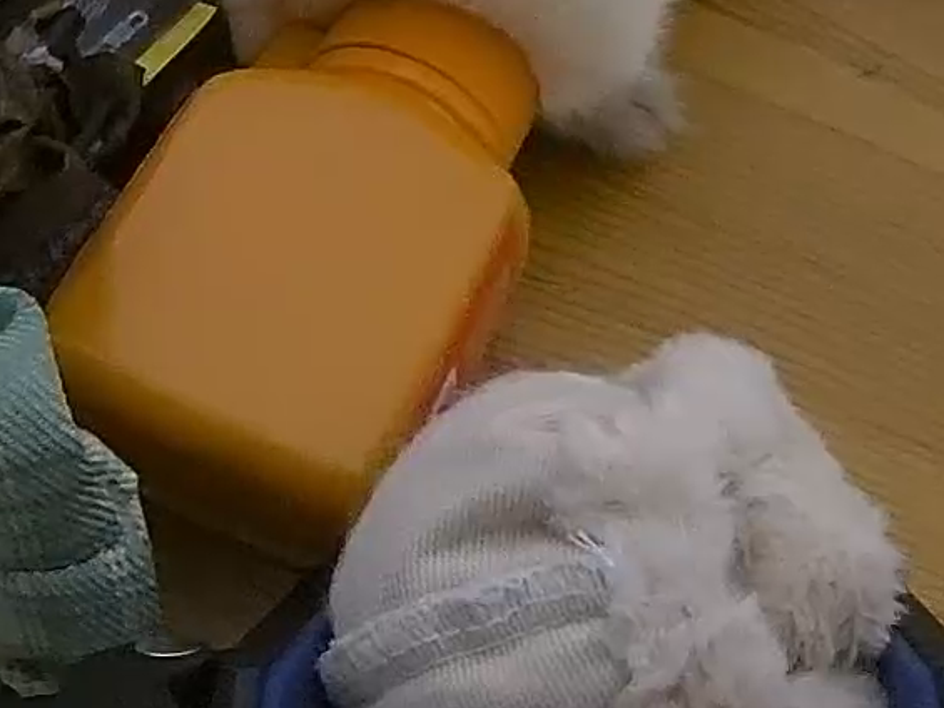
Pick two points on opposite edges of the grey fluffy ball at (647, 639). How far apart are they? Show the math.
True span ≈ 5.2 cm
Opposite edges: (320, 656), (898, 627)
Span in the image = sqrt((898 - 320)^2 + (656 - 627)^2) = 579 px
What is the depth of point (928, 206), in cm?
22.2
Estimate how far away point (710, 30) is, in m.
0.23
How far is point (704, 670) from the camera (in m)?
0.10
